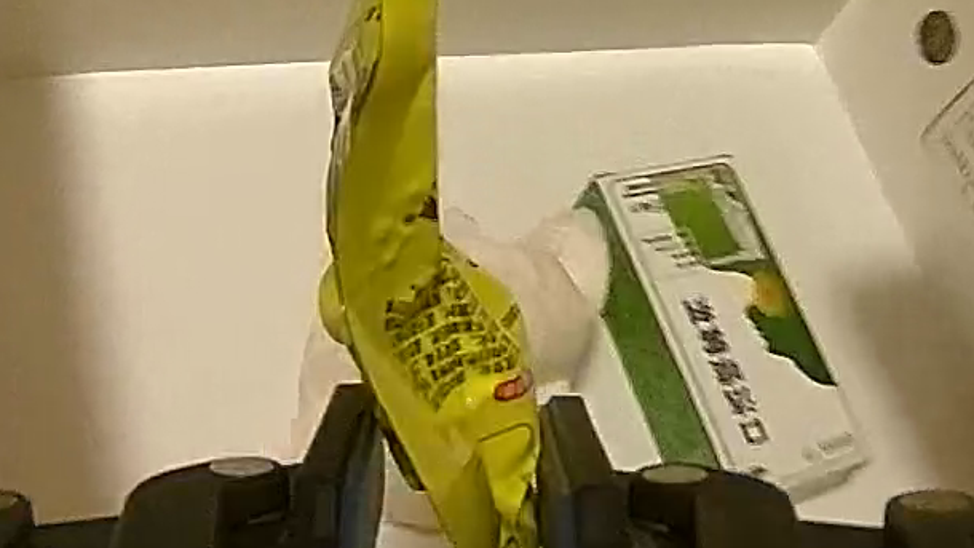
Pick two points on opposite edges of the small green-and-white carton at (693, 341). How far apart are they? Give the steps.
Actual size ≈ 6.0 cm
Opposite edges: (624, 372), (793, 297)
Size in pixels = √((793 - 624)² + (372 - 297)²) = 185 px
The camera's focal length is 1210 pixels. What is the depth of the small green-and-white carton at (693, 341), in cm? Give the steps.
Depth = focal length × actual size / size in pixels = 1210 × 6.0 / 185 = 39.2 cm
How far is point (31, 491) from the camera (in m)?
0.296
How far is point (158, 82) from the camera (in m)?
0.383
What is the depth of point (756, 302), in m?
0.368
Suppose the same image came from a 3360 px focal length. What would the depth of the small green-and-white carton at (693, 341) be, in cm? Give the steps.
Depth = focal length × actual size / size in pixels = 3360 × 6.0 / 185 = 109.0 cm
